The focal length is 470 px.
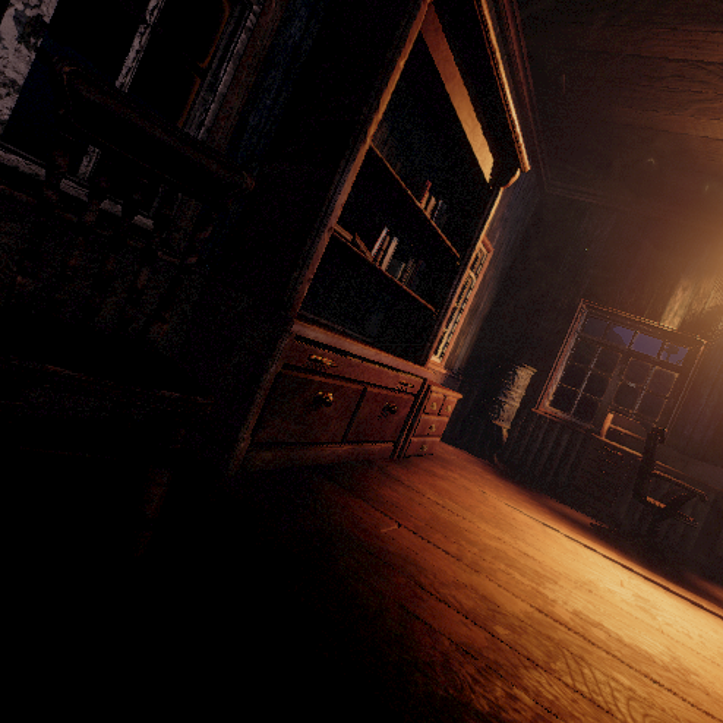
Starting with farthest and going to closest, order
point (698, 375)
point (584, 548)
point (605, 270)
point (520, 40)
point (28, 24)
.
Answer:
point (605, 270), point (698, 375), point (520, 40), point (584, 548), point (28, 24)

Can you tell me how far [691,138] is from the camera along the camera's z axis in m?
4.39

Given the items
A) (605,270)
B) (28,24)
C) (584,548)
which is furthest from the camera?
(605,270)

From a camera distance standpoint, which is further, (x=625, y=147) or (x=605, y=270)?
(x=605, y=270)

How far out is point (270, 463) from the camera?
252cm

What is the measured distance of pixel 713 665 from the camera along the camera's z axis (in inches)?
90.8

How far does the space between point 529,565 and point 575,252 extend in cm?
492

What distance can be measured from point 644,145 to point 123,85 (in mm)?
5125

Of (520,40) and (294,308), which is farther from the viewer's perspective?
(520,40)

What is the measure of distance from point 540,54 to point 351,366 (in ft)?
12.2

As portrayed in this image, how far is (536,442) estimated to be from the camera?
241 inches

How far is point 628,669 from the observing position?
6.26ft

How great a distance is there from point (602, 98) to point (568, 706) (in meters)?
5.06

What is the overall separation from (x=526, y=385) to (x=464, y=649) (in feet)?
15.4

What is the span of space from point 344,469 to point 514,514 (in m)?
1.59

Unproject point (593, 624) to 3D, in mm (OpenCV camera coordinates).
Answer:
(1140, 1286, 2221)

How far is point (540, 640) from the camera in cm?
186

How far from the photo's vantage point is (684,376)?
5418 mm

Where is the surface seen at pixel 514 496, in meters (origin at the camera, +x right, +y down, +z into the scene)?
(1.48, 1.30, 4.40)

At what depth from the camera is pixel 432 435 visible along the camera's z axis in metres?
4.47

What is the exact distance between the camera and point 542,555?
2964 mm

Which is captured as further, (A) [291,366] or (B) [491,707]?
(A) [291,366]

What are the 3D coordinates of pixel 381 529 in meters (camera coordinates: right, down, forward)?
(0.11, 0.84, 2.34)
